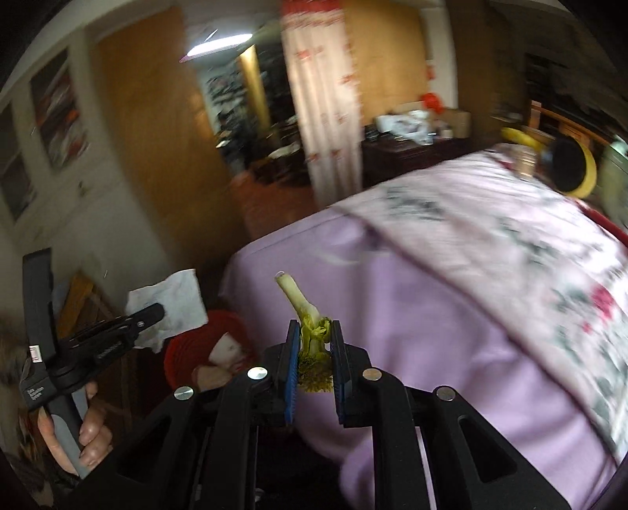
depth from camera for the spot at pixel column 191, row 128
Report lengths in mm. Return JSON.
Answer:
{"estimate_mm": 1146}
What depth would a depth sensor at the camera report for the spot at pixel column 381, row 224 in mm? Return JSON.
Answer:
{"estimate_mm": 301}
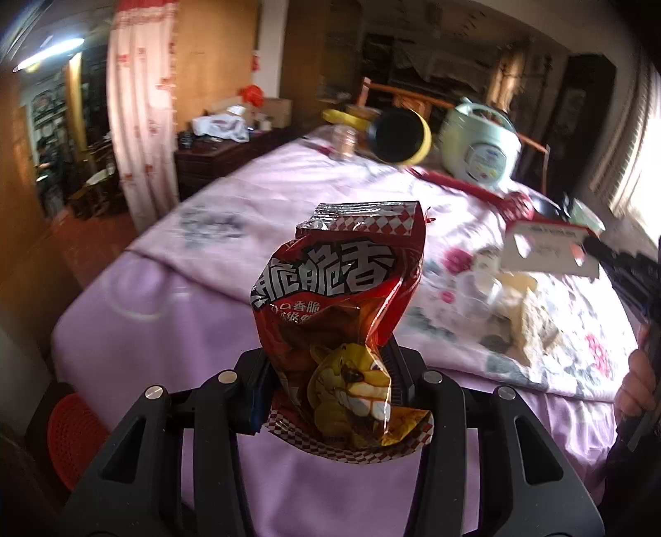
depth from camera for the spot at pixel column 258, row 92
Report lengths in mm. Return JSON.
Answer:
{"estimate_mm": 1846}
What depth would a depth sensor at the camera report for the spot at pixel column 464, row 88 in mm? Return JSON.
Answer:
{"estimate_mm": 3519}
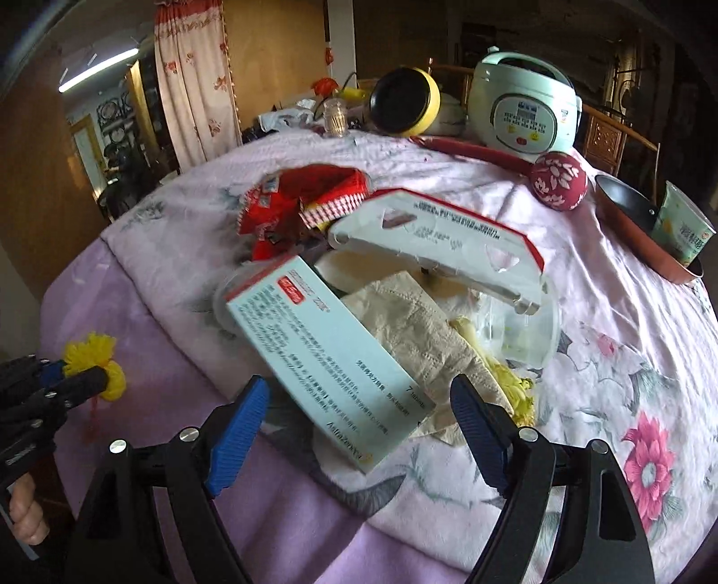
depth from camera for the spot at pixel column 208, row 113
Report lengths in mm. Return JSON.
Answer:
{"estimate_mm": 1255}
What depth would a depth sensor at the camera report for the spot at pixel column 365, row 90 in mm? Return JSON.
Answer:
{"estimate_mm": 463}
